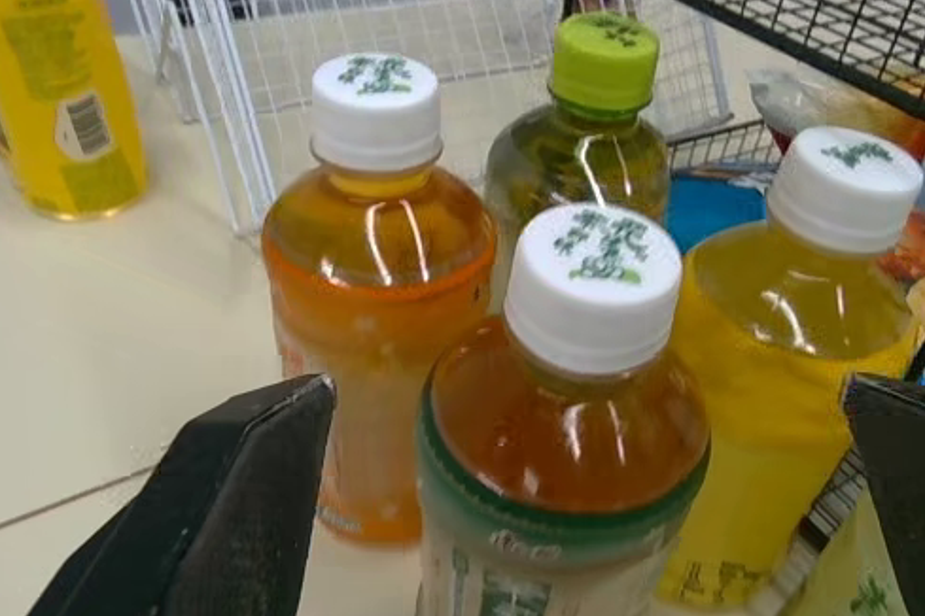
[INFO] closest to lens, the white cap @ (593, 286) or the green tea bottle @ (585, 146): The white cap.
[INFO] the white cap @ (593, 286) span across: 3.0 centimeters.
